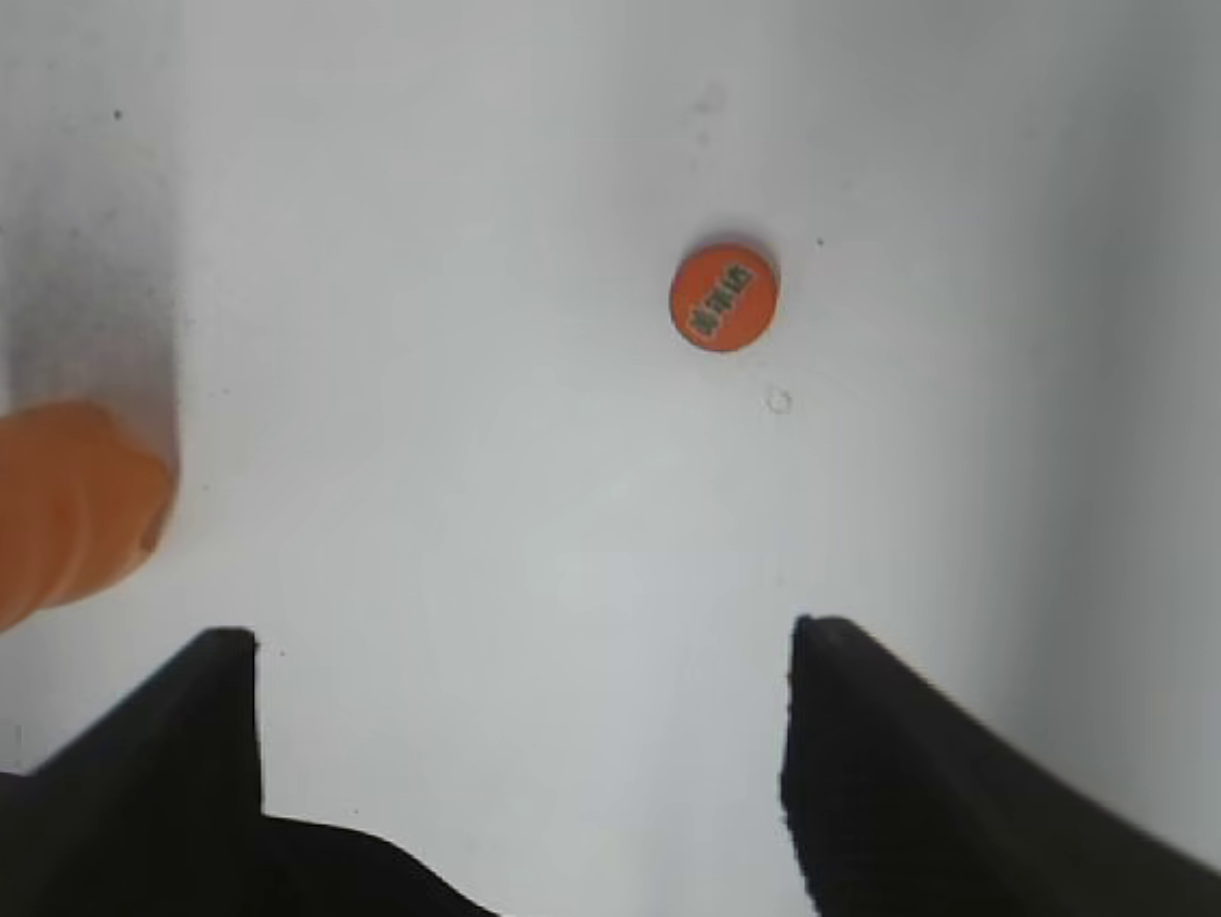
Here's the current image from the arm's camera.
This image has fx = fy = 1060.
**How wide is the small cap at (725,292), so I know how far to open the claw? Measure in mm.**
27 millimetres.

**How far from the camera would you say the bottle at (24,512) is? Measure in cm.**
27.3 centimetres.

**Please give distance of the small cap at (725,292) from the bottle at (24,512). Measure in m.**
0.188 metres.

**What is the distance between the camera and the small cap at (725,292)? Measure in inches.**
10.6 inches.

